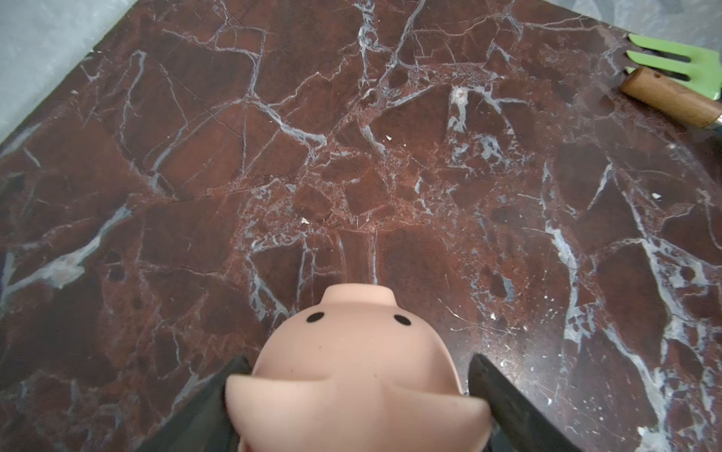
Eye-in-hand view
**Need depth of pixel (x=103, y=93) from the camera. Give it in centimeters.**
Roughly 21.6 cm.

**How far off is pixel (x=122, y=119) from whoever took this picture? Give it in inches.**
Roughly 8.3 in.

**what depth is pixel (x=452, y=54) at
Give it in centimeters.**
Roughly 26.4 cm.

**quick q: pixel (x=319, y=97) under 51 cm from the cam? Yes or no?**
Yes.

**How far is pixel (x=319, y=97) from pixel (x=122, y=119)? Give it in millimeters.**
Roughly 165 mm.

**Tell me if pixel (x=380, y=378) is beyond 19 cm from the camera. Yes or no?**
No.

